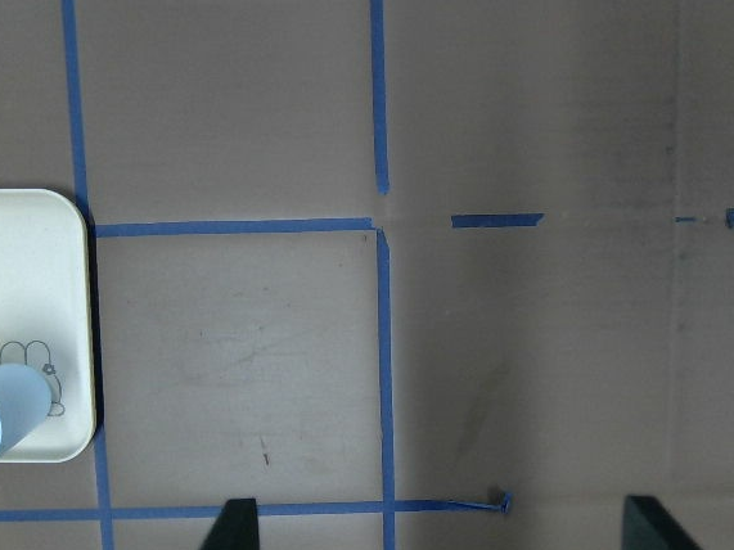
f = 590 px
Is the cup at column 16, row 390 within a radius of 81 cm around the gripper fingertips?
yep
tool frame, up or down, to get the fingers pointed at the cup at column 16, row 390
down
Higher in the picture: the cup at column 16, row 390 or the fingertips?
the cup at column 16, row 390
